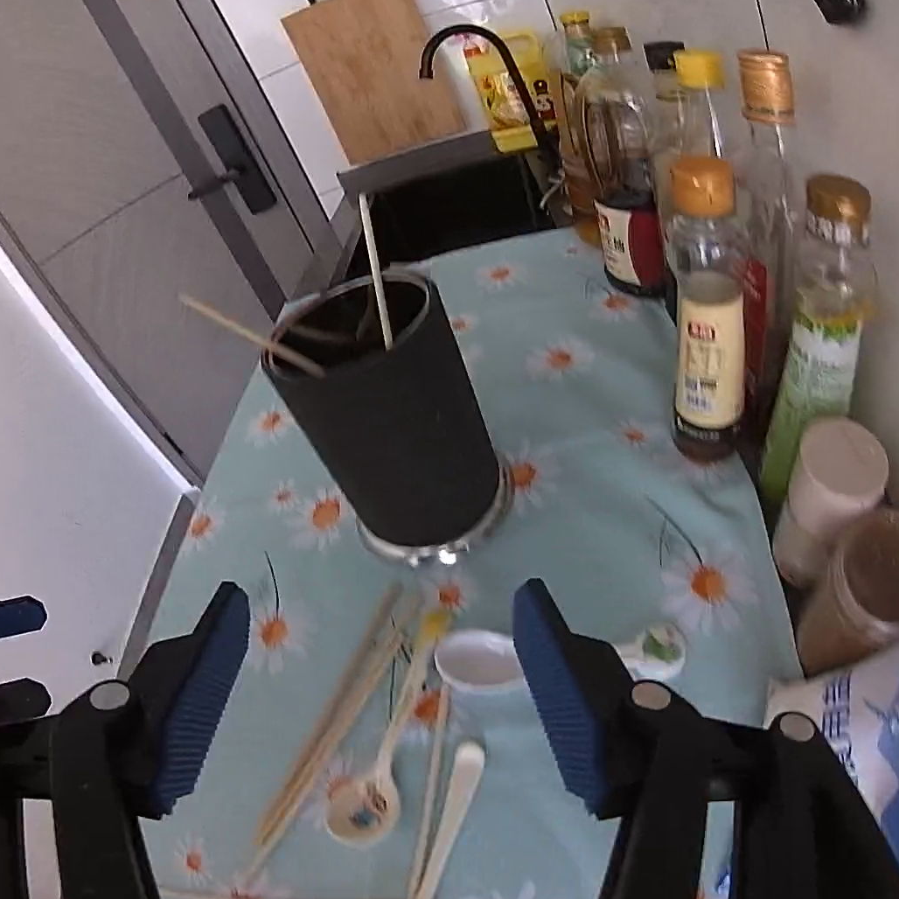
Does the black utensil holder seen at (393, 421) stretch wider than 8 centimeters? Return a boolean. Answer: True
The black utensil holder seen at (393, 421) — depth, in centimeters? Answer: Maybe 28 centimeters.
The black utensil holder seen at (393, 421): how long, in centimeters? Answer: That's around 19 centimeters.
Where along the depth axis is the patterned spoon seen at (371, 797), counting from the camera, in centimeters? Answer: I'd say 26 centimeters.
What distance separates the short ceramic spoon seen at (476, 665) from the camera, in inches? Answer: 11 inches or so.
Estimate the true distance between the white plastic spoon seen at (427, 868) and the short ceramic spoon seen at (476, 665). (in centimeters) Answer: Somewhere around 12 centimeters.
